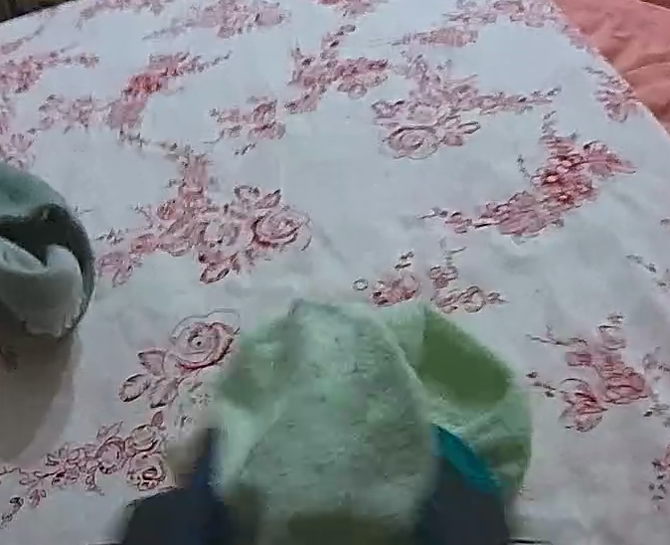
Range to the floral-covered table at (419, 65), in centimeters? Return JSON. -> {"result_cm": 24.2}
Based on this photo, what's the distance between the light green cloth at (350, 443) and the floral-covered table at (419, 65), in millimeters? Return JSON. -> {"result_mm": 184}
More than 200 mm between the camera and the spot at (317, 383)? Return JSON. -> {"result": false}
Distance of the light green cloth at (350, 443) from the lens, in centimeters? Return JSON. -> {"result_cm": 10.2}
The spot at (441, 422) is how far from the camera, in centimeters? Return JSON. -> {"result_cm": 10.9}
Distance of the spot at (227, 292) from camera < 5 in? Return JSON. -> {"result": false}
